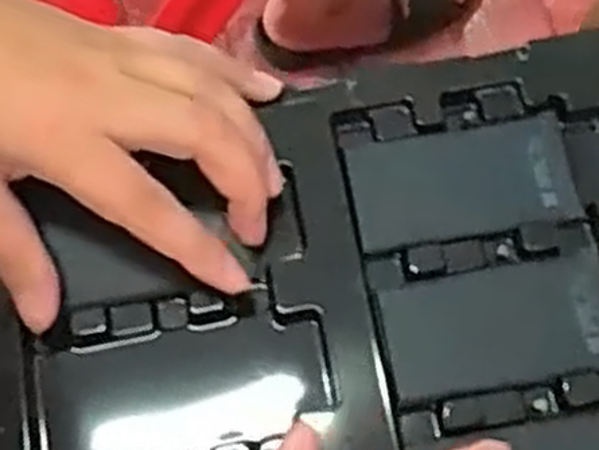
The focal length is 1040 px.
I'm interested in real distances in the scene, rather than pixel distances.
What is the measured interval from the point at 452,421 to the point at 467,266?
2.28 inches

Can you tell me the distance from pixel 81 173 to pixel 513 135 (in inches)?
6.36

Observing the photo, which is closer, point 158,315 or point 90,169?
point 90,169

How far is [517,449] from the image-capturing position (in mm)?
354

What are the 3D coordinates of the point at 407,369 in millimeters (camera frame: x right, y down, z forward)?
(38, 52, 368)

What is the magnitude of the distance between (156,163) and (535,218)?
0.140 metres

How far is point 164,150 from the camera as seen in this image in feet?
1.163

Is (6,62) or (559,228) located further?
(559,228)

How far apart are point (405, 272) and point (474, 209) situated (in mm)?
36

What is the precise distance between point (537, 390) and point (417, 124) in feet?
0.360

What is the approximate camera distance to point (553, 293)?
37.2 centimetres

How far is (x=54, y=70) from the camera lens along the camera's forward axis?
13.64 inches

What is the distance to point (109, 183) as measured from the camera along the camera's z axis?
0.347m

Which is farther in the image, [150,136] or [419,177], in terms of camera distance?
[419,177]

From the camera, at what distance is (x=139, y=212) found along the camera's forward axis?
34.9 cm

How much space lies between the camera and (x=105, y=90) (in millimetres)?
350

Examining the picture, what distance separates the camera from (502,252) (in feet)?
1.249

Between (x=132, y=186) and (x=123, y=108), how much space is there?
26 mm

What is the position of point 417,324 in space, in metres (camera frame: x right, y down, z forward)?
(0.043, 0.036, 0.373)

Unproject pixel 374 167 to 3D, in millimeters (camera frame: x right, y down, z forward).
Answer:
(29, -22, 393)

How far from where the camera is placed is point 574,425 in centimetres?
35.7
